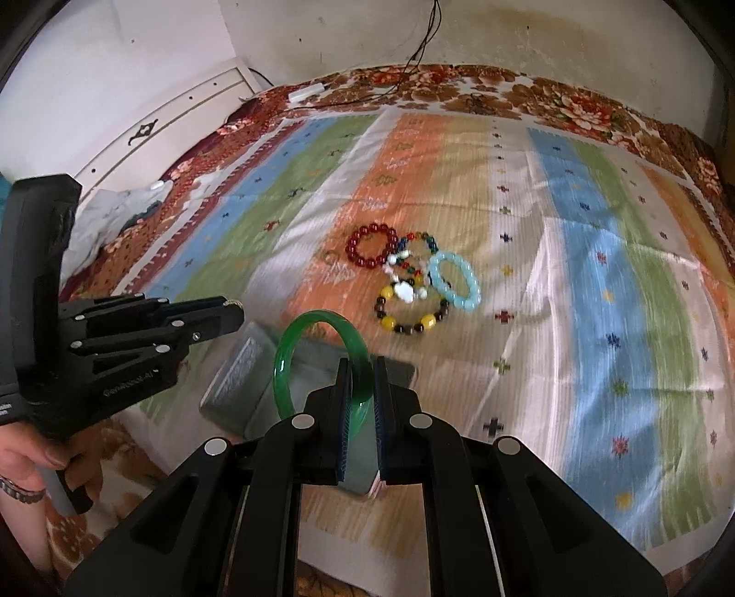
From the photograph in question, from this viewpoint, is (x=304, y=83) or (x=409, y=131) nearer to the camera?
(x=409, y=131)

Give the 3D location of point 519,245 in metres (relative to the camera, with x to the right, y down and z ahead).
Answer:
(0.187, -0.067, 0.304)

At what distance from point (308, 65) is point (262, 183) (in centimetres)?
84.3

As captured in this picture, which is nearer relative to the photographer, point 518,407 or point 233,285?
point 518,407

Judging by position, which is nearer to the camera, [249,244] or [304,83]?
[249,244]

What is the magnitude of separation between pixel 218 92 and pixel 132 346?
1281mm

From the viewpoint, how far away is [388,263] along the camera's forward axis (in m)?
0.32

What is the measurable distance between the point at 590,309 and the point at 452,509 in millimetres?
303

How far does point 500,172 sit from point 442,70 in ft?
2.17

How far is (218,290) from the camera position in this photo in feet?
1.12

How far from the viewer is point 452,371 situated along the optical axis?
233mm

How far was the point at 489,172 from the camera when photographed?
0.41 m

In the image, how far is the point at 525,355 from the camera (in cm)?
22.5

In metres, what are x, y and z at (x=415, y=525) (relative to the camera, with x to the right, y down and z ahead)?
(0.036, 0.164, 0.157)

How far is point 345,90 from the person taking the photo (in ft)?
2.60

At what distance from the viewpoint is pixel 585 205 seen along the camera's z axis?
0.33 m

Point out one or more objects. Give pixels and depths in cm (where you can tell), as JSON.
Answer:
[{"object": "green bangle", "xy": [294, 349]}, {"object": "white cabinet", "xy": [161, 124], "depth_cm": 67.6}]

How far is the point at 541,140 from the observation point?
0.47 metres
